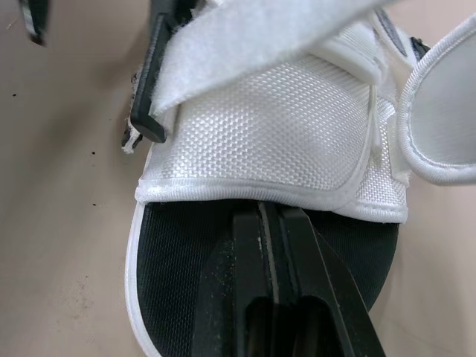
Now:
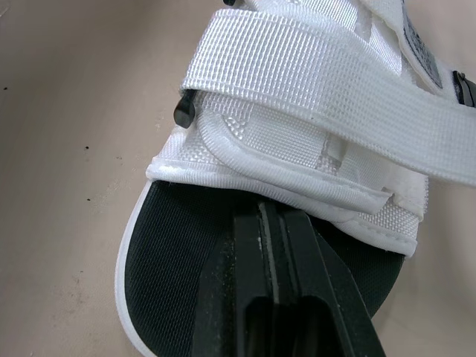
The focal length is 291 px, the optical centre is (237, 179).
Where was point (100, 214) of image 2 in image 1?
[105, 219]
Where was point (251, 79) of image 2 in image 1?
moved
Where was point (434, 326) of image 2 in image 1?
[439, 332]
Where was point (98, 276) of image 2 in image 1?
[103, 281]
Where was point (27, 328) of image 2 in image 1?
[32, 334]
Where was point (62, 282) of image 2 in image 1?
[66, 287]
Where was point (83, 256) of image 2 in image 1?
[88, 261]
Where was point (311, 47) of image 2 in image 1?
moved
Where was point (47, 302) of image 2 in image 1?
[52, 307]
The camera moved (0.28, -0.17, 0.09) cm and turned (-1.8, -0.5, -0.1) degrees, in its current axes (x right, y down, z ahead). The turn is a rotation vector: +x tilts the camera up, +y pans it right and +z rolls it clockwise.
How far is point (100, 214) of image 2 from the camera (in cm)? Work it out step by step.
Match in image 1: (105, 219)
Lens distortion: small
With the camera's turn undone = (105, 219) rotated by (1.8, 0.5, 0.1) degrees = (108, 209)
Disparity in x = 108 - 100 = 8 px, too small to triangulate
Depth by eye ~ 11.1 cm
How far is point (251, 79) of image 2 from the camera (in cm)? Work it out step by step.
Match in image 1: it moved, so can't triangulate
Depth by eye ~ 7.2 cm
